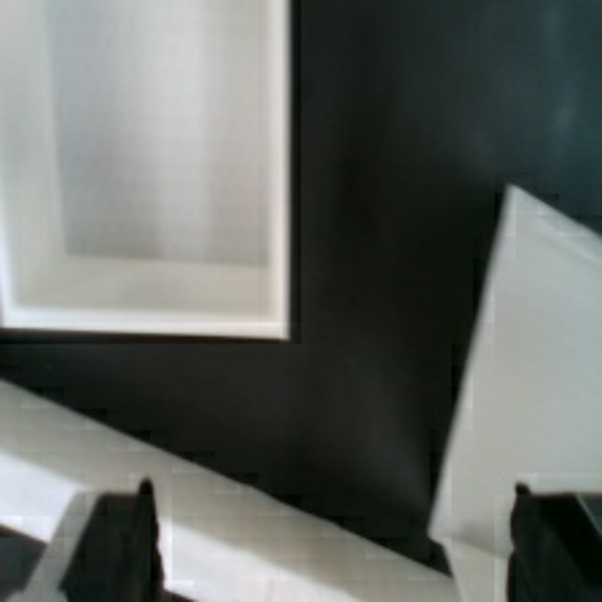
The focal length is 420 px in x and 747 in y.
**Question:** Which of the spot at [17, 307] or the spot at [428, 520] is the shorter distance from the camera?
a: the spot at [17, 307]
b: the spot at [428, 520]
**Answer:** a: the spot at [17, 307]

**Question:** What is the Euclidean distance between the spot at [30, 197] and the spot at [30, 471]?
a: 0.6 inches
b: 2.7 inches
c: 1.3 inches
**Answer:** b: 2.7 inches

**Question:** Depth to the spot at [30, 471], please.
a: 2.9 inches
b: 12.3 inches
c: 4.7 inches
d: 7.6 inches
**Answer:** d: 7.6 inches

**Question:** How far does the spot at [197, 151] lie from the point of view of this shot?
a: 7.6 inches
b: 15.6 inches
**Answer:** a: 7.6 inches

